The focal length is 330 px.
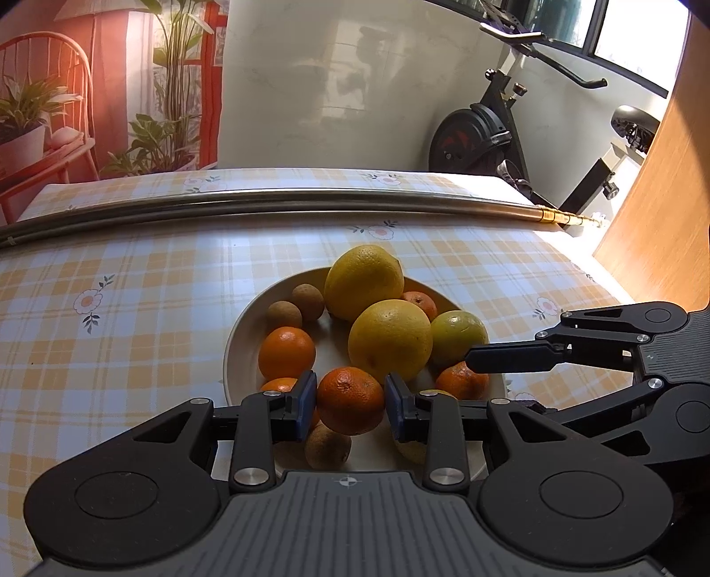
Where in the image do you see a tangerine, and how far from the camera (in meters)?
[349,400], 0.139 meters

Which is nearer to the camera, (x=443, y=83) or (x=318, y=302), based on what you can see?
(x=318, y=302)

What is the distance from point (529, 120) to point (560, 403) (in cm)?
140.9

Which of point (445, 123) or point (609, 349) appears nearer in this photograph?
point (609, 349)

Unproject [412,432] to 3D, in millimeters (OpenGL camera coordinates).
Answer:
(21, -44, -103)

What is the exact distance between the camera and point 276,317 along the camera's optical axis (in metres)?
0.230

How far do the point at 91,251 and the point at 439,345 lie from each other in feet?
1.152

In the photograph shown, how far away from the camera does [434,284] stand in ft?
1.089

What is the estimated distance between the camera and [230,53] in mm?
960

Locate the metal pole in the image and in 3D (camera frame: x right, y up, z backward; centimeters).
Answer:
(267,205), at (-9.2, 10.6, -35.5)

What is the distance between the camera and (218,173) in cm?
43.3

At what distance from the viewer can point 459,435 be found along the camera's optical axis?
7.6 centimetres

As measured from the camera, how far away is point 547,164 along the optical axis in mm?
1135

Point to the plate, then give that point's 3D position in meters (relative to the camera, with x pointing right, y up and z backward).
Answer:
[241, 331], at (-0.073, -0.021, -0.216)

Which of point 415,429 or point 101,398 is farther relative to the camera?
point 101,398

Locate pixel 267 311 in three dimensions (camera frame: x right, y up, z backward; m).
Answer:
(-0.058, -0.008, -0.233)

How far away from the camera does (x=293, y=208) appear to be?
372 millimetres

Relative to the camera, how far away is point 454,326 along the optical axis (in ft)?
0.749

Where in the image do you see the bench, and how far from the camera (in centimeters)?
(133, 311), 23.6 centimeters

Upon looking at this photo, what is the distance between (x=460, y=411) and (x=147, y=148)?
106.7 cm

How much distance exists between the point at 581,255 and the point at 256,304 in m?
0.532
